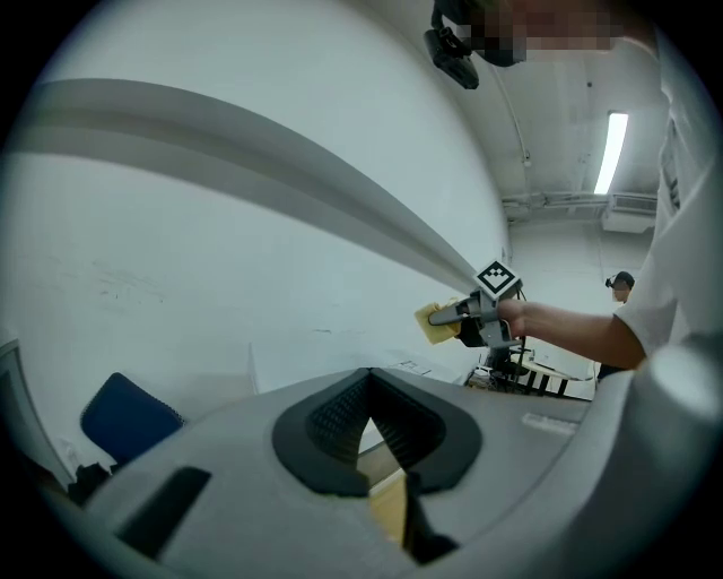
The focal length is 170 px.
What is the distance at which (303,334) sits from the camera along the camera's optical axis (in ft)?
1.795

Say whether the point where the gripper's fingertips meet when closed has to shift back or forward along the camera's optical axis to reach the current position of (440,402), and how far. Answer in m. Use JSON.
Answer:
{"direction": "back", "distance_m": 0.045}

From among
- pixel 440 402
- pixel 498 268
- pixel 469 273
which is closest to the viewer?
pixel 440 402

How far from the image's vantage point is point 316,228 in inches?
21.49

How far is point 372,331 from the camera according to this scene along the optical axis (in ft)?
2.471

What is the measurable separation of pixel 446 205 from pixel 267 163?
85.8cm

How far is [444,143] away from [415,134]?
1.250 ft

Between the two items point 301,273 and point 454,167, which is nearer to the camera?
point 301,273

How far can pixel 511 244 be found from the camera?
2792mm

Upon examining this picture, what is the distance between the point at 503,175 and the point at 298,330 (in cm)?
311.9

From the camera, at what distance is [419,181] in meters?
0.650

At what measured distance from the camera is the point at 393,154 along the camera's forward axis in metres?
0.541

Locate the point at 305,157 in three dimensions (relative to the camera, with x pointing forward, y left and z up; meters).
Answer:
(0.412, 0.173, 0.380)

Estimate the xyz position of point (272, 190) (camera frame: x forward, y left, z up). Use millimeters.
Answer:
(437, 278, 295)

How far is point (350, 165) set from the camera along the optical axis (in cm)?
43.4

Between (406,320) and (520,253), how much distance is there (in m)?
3.450

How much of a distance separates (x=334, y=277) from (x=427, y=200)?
53.6 centimetres

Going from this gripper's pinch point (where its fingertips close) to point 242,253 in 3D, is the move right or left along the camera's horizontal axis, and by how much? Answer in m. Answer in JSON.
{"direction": "left", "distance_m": 0.349}

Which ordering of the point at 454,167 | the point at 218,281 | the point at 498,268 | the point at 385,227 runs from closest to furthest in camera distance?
the point at 498,268
the point at 218,281
the point at 385,227
the point at 454,167

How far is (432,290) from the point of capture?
106.7cm

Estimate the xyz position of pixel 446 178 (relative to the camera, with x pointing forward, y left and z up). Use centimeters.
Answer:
(82.5, -47.0, 63.2)

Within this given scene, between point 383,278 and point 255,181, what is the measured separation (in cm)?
61.0

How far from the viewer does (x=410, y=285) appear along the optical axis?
0.909 metres

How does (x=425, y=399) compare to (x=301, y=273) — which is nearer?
(x=425, y=399)

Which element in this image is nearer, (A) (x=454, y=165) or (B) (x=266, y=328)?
(B) (x=266, y=328)

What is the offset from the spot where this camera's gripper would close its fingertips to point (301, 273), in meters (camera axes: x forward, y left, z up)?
(0.417, 0.213, 0.102)

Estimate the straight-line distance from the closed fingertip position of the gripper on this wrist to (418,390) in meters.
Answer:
0.038
